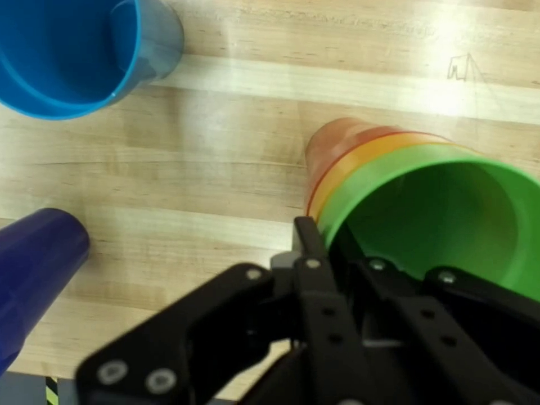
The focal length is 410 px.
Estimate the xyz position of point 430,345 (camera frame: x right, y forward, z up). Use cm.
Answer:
(3.3, 8.7, -3.0)

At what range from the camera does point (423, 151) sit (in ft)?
0.50

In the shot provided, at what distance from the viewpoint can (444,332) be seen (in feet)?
0.30

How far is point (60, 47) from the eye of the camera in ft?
0.82

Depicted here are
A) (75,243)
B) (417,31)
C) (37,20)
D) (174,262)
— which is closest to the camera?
(37,20)

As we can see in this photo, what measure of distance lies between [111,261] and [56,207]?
0.07 metres

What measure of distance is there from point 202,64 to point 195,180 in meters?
0.10

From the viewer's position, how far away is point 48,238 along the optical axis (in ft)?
1.03

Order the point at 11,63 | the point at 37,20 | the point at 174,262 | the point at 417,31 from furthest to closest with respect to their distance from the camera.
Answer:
the point at 174,262
the point at 417,31
the point at 37,20
the point at 11,63

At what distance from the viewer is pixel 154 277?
384 mm

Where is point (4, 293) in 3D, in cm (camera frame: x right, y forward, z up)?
(-16.2, 24.3, -5.5)

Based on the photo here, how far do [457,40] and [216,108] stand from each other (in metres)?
0.19

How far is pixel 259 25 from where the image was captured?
1.029 feet

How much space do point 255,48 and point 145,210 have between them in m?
0.17

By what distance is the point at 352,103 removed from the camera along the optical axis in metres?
0.33

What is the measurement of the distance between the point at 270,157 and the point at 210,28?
4.36 inches

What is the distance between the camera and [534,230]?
0.17m

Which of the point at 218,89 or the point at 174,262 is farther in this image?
the point at 174,262

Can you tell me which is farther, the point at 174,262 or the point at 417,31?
the point at 174,262

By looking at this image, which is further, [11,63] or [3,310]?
[3,310]

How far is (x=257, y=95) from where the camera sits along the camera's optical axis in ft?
1.08

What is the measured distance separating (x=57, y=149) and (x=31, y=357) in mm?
227

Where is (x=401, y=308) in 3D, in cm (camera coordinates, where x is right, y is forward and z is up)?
(3.1, 9.9, -2.5)
